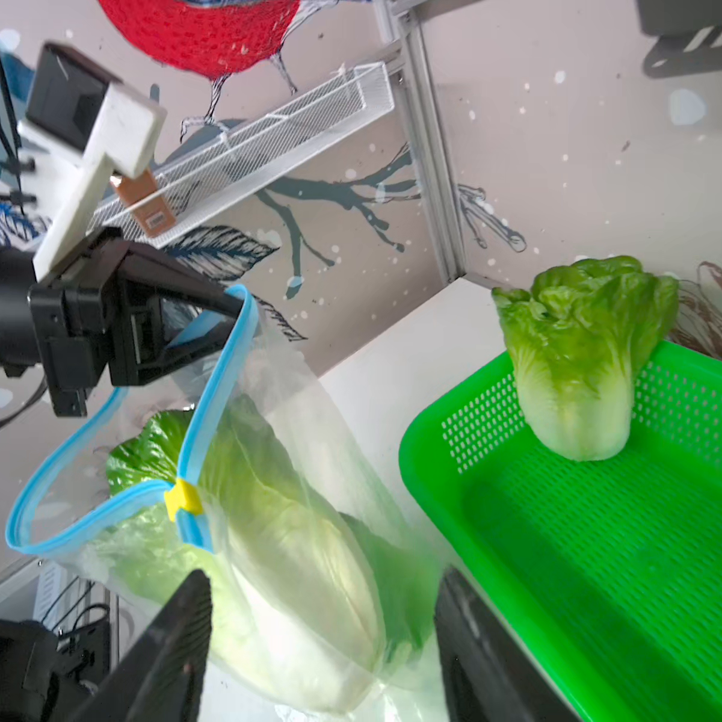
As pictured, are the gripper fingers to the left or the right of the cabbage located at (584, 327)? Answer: left
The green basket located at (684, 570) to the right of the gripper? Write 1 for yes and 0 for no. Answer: 1
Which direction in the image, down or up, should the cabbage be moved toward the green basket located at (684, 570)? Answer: down
